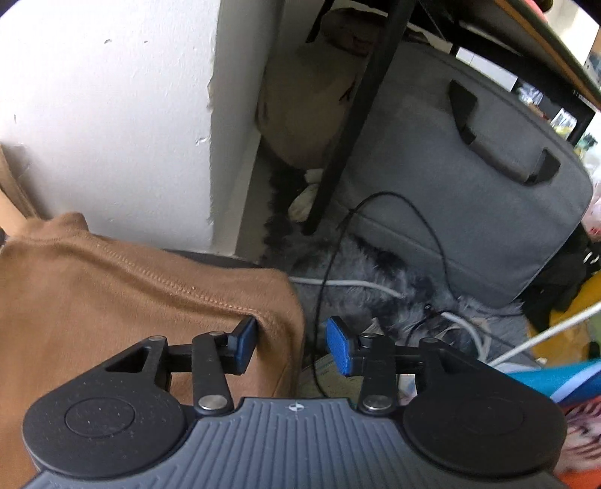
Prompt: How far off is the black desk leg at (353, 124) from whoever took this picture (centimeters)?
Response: about 28.0 cm

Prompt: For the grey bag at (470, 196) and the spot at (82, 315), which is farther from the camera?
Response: the grey bag at (470, 196)

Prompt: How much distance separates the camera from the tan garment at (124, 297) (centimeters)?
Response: about 16.0 cm

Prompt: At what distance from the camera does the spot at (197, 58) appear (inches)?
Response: about 4.4 in

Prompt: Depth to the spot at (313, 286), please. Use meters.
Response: about 0.358 m

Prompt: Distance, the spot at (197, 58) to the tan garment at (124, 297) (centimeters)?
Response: about 15.4 cm

